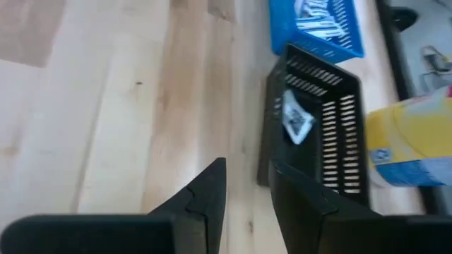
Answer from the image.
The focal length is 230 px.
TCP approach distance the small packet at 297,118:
6 inches
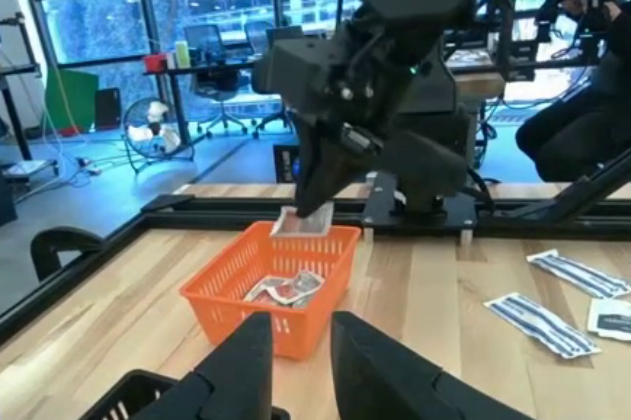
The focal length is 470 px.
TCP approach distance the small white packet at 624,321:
9 inches
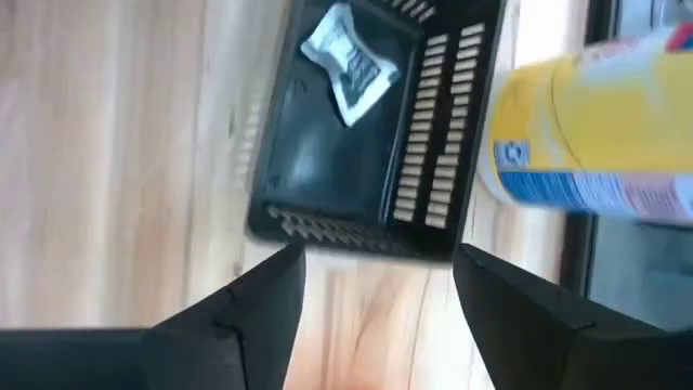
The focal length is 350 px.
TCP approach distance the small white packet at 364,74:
5 inches
